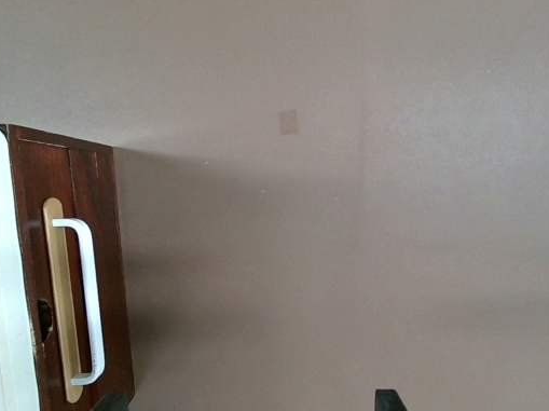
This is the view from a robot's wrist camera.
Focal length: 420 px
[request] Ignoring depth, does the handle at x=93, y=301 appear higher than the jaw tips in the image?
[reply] Yes.
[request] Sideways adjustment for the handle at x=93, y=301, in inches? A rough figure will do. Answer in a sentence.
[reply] The lateral move that lines the hand up with the handle at x=93, y=301 is 7 inches left.
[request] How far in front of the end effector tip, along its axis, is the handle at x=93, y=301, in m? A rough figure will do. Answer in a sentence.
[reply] The approach-axis offset between the TCP and the handle at x=93, y=301 is 0.25 metres.
